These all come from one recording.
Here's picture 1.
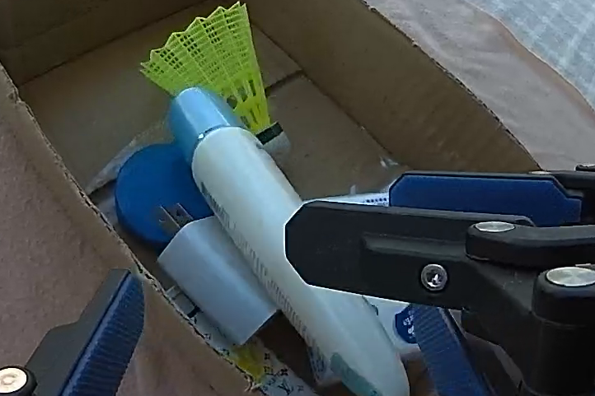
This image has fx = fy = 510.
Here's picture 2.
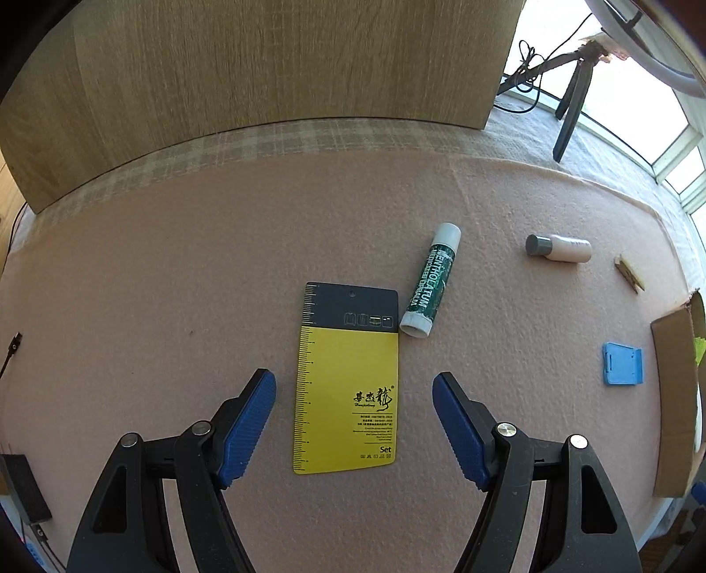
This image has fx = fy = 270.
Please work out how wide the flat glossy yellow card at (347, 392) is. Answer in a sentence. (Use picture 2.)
I'd put it at 0.051 metres.
